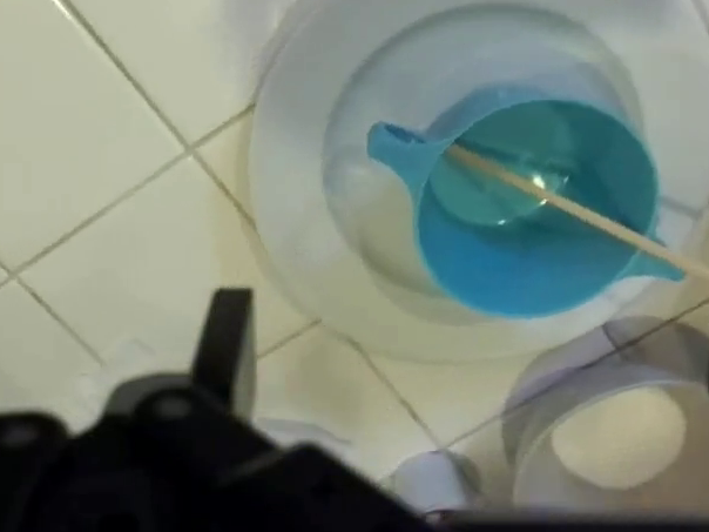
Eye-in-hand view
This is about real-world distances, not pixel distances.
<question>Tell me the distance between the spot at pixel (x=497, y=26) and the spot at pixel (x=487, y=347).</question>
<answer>approximately 16.0 cm</answer>
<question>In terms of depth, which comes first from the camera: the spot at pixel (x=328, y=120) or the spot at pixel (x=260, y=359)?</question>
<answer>the spot at pixel (x=328, y=120)</answer>
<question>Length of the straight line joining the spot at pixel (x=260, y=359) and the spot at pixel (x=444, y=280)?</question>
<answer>approximately 13.6 cm</answer>
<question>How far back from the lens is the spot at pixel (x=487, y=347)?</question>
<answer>approximately 43.6 cm</answer>
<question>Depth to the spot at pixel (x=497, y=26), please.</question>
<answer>approximately 36.2 cm</answer>
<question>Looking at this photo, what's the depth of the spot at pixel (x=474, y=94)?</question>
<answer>approximately 36.6 cm</answer>
